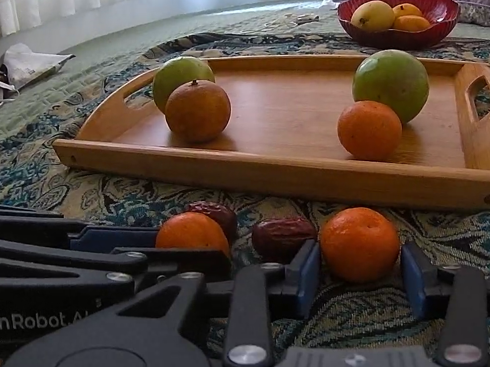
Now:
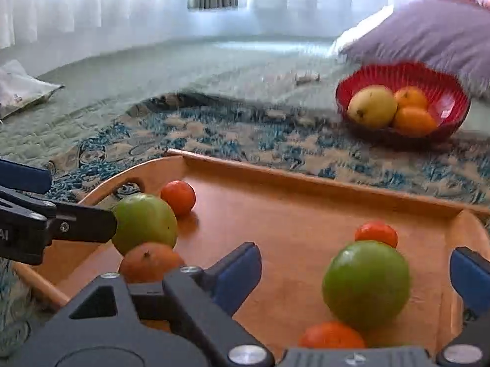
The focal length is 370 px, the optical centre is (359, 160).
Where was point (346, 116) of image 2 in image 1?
[350, 26]
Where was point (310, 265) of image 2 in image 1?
[337, 103]
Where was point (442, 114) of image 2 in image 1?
[436, 21]
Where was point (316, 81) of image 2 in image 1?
[316, 20]
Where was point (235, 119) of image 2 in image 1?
[248, 45]
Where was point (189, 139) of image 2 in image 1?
hidden
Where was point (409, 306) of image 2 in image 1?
[430, 118]
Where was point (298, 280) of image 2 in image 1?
[328, 111]
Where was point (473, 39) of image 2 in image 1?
out of view
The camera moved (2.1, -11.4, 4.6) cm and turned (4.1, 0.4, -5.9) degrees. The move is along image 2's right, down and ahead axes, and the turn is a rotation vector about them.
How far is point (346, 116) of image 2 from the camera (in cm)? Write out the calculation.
Match in image 1: (350, 26)
Lens distortion: too large to triangulate
Depth ~ 55.4 cm
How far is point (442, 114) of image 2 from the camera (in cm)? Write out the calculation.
Match in image 1: (436, 21)
Lens distortion: too large to triangulate
Depth ~ 58.2 cm
